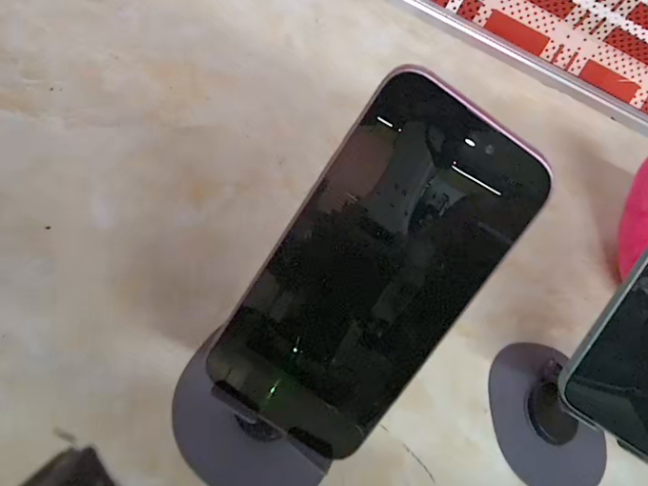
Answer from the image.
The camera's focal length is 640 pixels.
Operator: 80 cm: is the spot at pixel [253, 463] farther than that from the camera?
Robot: no
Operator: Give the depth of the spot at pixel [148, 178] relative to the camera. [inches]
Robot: 14.6 in, roughly.
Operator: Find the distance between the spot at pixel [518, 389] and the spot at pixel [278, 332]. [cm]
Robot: The distance is about 20.0 cm.
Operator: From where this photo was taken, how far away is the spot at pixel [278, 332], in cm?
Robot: Somewhere near 26.2 cm.
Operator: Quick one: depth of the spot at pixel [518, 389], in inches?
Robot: Its depth is about 15.8 in.
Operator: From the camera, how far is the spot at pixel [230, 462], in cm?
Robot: Roughly 32.4 cm from the viewpoint.
